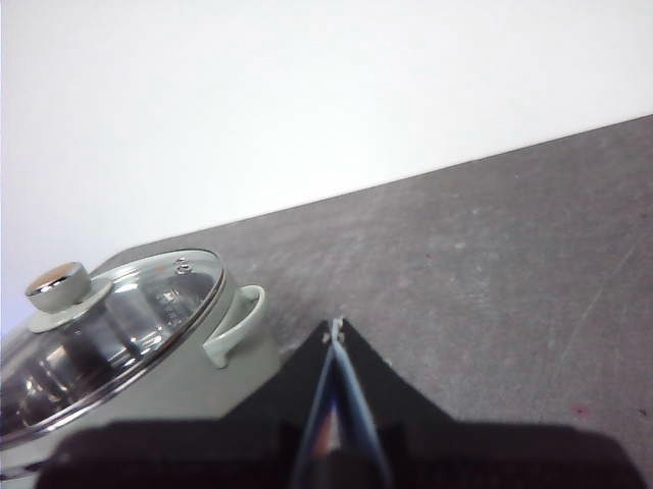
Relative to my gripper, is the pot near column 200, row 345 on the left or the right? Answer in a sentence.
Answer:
The lateral correction needed for the pot near column 200, row 345 is to the left.
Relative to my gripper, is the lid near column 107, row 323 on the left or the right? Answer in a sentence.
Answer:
The lateral correction needed for the lid near column 107, row 323 is to the left.
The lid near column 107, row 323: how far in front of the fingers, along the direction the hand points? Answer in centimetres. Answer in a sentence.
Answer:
Projected onto the approach axis, the distance from the fingertips to the lid near column 107, row 323 comes to 28.3 cm.
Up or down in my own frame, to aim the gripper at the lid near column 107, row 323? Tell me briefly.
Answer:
The gripper should go down.
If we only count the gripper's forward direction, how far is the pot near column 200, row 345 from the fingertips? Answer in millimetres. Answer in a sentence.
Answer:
Projected onto the approach axis, the distance from the fingertips to the pot near column 200, row 345 comes to 167 mm.
